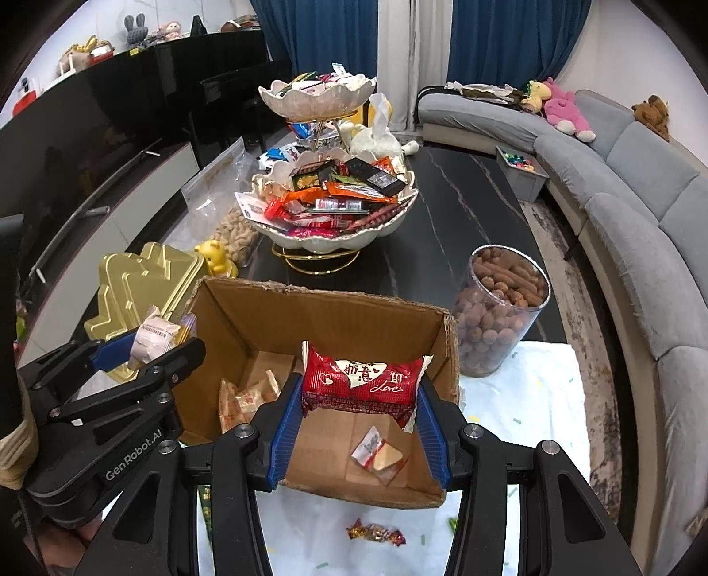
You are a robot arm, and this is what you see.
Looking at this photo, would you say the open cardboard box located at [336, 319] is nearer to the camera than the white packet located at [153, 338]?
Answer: no
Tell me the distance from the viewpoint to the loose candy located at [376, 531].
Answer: It's roughly 20.8 centimeters from the lens.
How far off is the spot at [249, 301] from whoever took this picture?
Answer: 24.8 centimeters or so.
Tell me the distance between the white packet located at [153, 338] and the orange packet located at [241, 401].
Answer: Roughly 16.2 centimeters.
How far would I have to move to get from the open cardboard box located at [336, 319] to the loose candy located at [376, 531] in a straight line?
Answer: 22.5 centimeters or so.
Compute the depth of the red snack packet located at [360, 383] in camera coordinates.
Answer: That's 10.4 centimeters.
